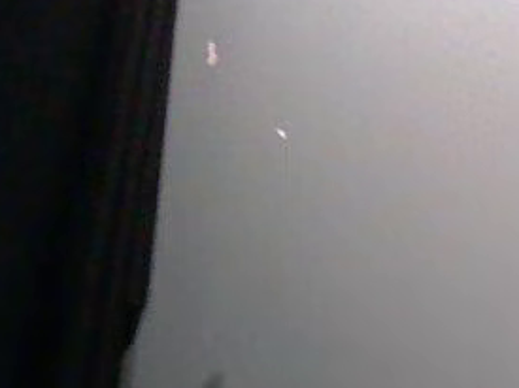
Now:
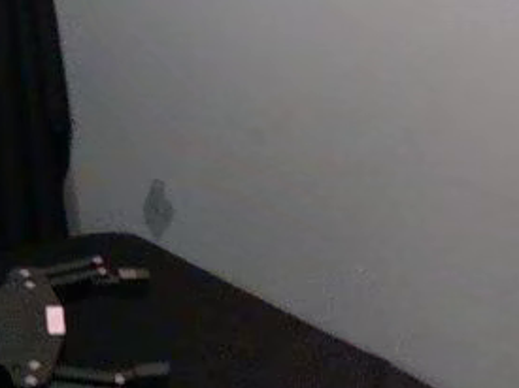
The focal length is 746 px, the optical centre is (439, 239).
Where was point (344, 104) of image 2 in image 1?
[417, 343]
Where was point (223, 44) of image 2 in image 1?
[310, 261]
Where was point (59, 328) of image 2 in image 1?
out of view
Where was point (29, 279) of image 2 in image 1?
out of view
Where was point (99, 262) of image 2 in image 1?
out of view
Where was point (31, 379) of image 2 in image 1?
out of view
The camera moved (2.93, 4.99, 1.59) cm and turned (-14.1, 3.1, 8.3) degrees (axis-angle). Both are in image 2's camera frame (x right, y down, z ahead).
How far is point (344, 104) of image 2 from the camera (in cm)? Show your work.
Same point in image 1: (417, 343)
Lens distortion: small
Corrected for the turn = (417, 343) rotated by (14.1, -3.1, -8.3) degrees = (379, 164)
Parallax in y = 164 - 104 = 60 px
Pixels from centre = 164 - 239 = -75 px
Depth = (focal length * move down - pixels from centre * move ahead) / parallax = (746 * 4.99 - (-75) * 1.59) / 60 = (3722.54 - (-119.25)) / 60 = 3841.79 / 60 = 64.0 cm
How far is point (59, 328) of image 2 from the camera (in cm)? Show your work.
Same point in image 1: out of view, so can't triangulate
Depth: about 40.1 cm
